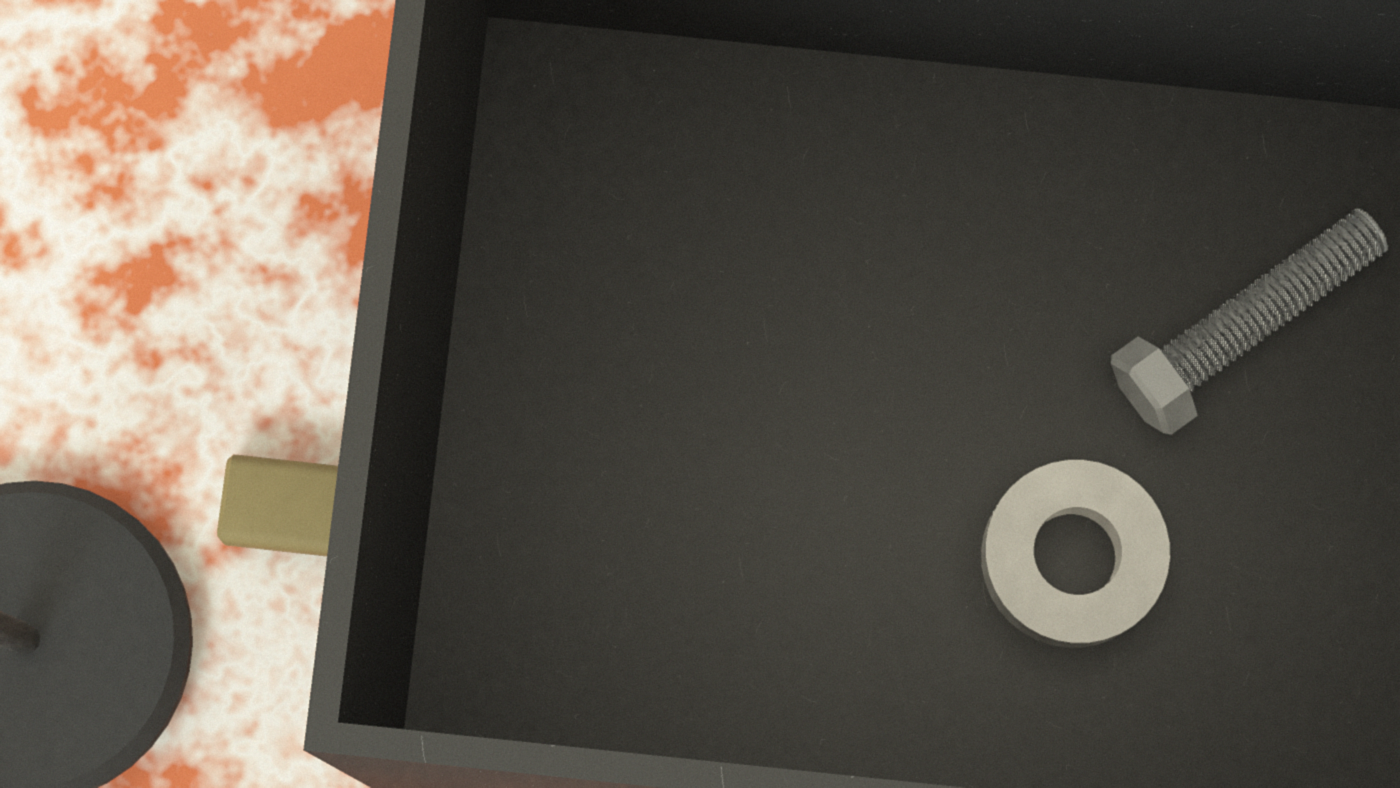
Estimate the camera's range to the point at <1341, 337>. Measure in centimeters. Round it. Reply in plain English. -> The point at <1341, 337> has a depth from the camera of 122 centimetres.
please estimate depth for the point at <1157, 301>
Measure in centimeters. Round it. Reply in plain English. -> In camera coordinates, the point at <1157, 301> has a depth of 122 centimetres.
The charger near <277, 505> is how far from the camera? Measure in centimeters. Round it. Reply in plain English. -> From where the picture was taken, the charger near <277, 505> is about 119 centimetres away.
What is the distance between the camera and the bolt near <1241, 322>? Measure in centimeters. Round it. Reply in plain English. -> Seen from the camera, the bolt near <1241, 322> lies at a depth of 120 centimetres.
Please verify whether the lens is less than 60 centimetres from the point at <1308, 41>. -> No.
Report the depth value at the point at <1399, 614>. Measure in centimeters. Round it. Reply in plain English. -> The depth of the point at <1399, 614> is 120 centimetres.
How far back from the lens is the point at <103, 188>? Measure in centimeters. Round it. Reply in plain English. -> Measured from the camera, the point at <103, 188> is 123 centimetres away.
Give the depth of the point at <1393, 768> relative to the camera. Measure in centimeters. Round it. Reply in plain English. -> The point at <1393, 768> lies at roughly 120 centimetres from the camera.
